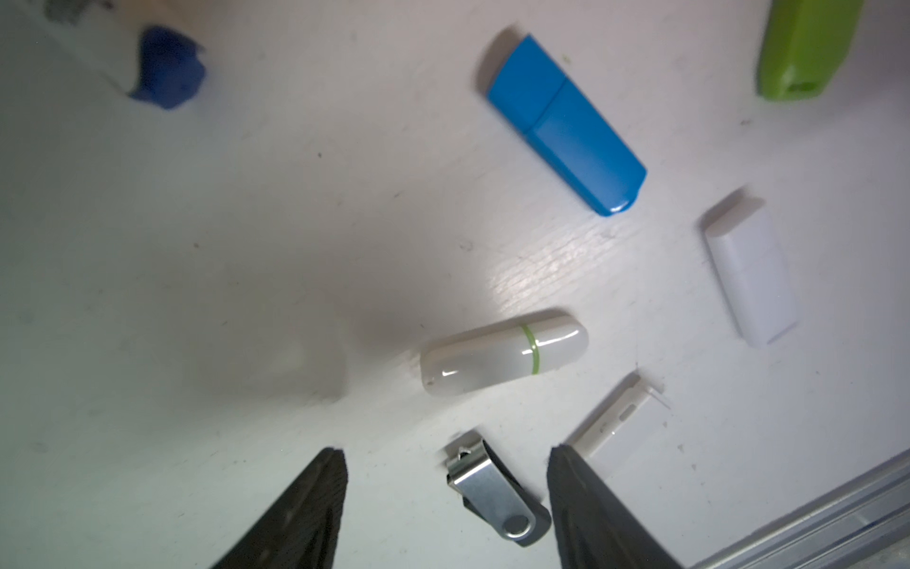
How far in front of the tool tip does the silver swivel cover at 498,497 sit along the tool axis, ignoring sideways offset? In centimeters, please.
Projected onto the approach axis, the distance from the fingertips to the silver swivel cover at 498,497 comes to 1.4 cm.
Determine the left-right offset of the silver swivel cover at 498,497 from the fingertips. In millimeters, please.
Laterally, the silver swivel cover at 498,497 lies away from the gripper tips by 18 mm right.
